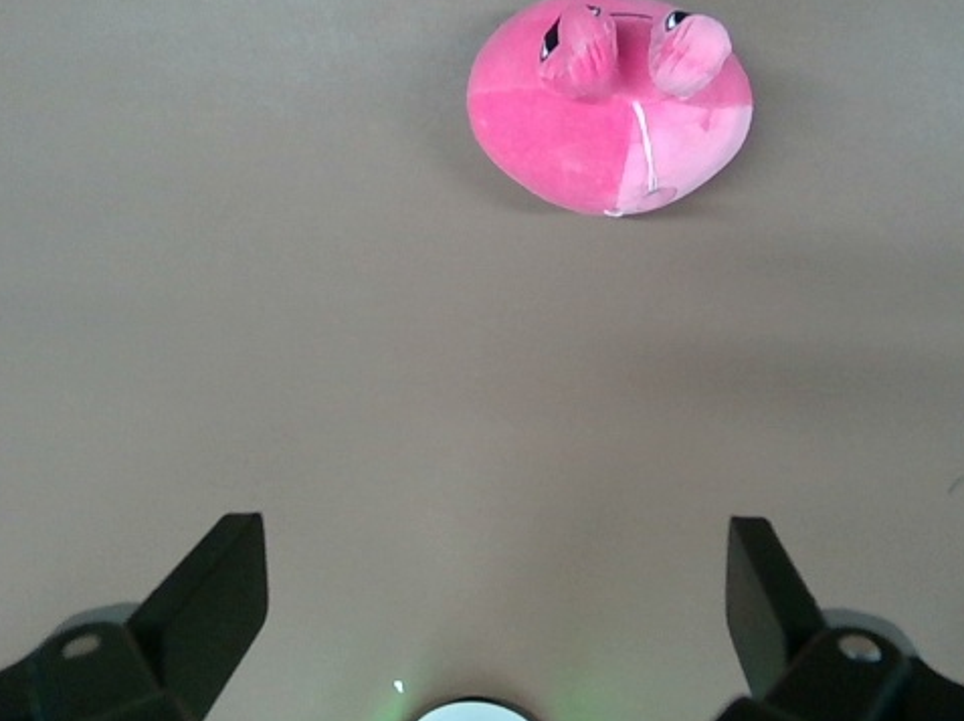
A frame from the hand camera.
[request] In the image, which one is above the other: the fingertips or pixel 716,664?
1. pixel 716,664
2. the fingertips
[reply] 2
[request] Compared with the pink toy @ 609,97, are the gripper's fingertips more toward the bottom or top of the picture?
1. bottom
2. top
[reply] 1
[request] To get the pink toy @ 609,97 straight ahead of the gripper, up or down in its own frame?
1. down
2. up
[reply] 2
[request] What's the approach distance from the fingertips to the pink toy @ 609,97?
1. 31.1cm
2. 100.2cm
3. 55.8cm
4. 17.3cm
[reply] 1
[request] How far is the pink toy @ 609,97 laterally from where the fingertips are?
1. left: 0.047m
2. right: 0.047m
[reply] 2
